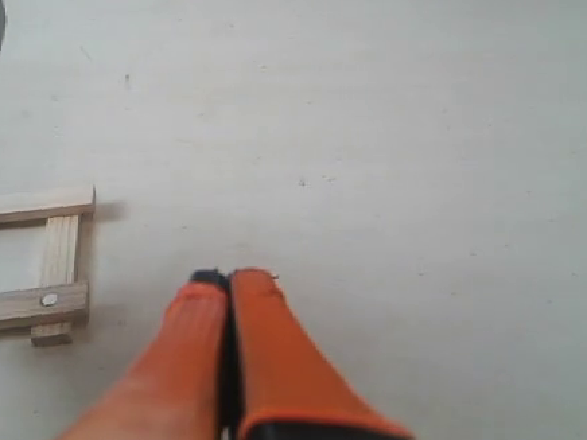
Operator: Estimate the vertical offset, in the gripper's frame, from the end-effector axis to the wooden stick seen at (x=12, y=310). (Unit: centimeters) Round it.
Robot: It's 12 centimeters down.
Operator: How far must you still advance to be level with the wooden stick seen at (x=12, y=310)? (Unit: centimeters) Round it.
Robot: 18 centimeters ahead.
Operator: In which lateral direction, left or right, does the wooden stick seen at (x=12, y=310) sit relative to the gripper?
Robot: Left, as far as I can tell.
